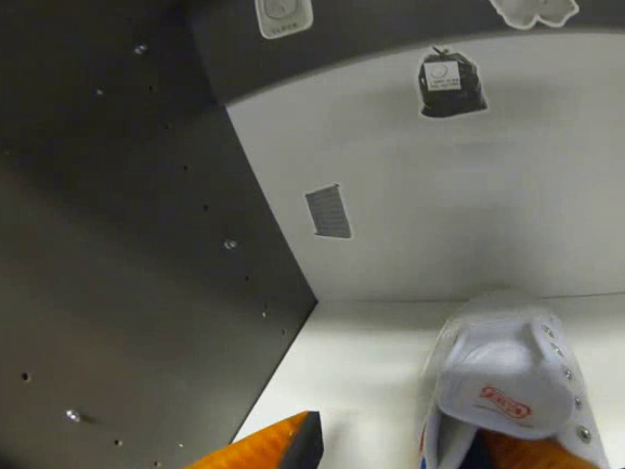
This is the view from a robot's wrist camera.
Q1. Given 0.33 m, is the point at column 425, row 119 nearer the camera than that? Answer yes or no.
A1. yes

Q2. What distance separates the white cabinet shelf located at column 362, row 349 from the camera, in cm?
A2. Approximately 25.5 cm.

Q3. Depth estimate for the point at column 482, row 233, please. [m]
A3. Looks like 0.204 m.

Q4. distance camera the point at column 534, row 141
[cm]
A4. 15.3 cm, roughly.

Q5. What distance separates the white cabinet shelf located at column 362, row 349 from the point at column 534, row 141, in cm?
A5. Straight line: 20.7 cm.

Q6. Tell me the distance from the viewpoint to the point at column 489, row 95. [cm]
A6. Somewhere near 14.9 cm.

